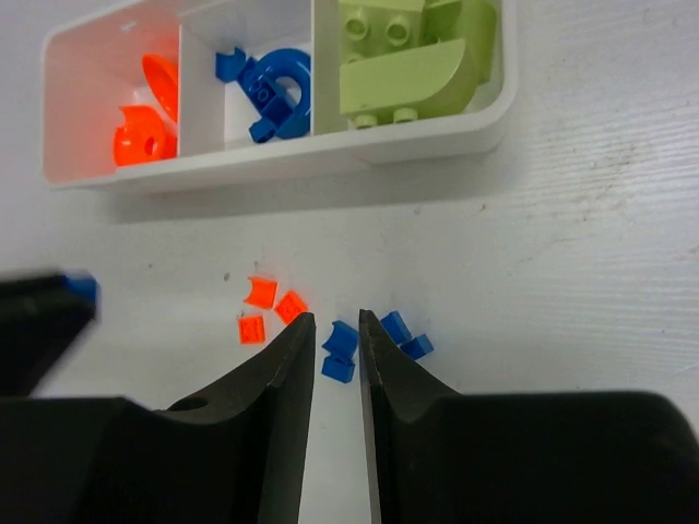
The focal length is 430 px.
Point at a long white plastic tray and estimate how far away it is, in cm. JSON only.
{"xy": [93, 75], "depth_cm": 28.5}
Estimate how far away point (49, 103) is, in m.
0.263
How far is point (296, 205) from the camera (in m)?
0.252
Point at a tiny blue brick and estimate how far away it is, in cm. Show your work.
Position in the image: (399, 326)
Edge pixels: (388, 315), (405, 342)
Size in the image = sqrt((405 - 388)^2 + (342 - 315)^2) = 32 px
True size ≈ 1.6 cm
Depth = focal length * true size / size in the image = 430 * 1.6 / 32 = 21.5 cm
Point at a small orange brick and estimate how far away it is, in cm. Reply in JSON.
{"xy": [289, 306], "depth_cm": 24.9}
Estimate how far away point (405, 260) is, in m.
0.223
